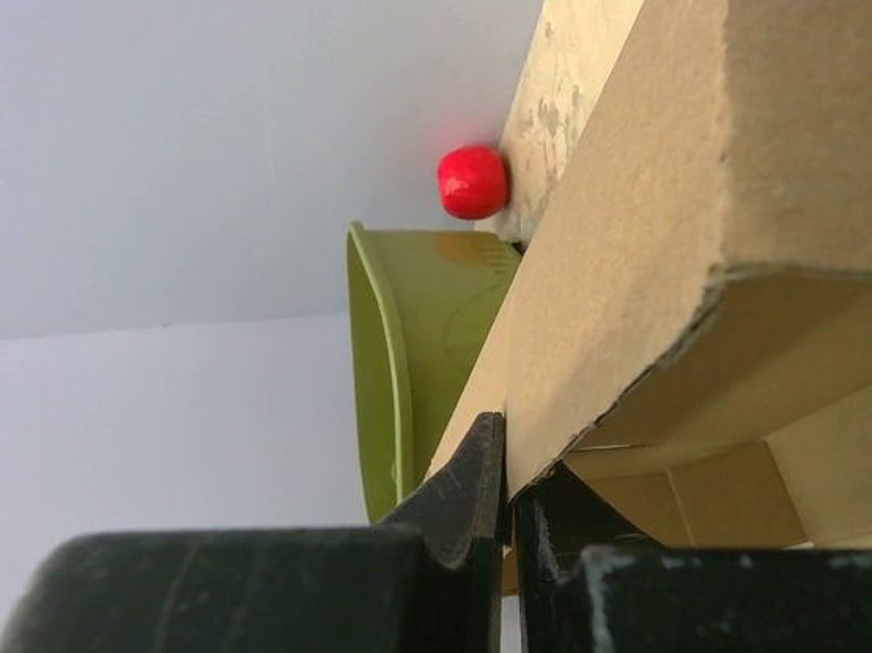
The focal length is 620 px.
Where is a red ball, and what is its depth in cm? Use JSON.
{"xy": [469, 172], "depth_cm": 61.5}
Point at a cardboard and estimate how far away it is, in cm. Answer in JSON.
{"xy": [764, 265], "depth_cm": 4.7}
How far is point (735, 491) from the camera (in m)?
0.316
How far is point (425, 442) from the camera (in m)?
0.462
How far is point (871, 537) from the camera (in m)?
0.274
